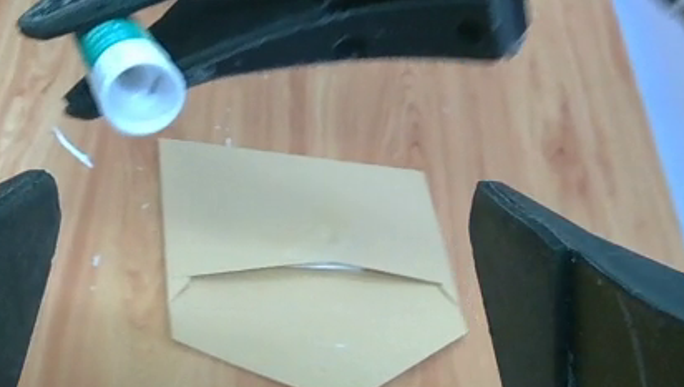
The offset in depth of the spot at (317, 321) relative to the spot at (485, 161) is -15.8 centimetres.
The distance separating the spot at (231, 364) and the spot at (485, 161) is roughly 30.2 centimetres.
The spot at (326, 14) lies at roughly 18.8 centimetres from the camera.
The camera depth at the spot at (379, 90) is 58.5 centimetres.
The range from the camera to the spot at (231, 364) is 41.8 centimetres.
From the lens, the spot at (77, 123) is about 42.3 centimetres away.
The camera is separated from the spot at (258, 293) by 44.5 centimetres.
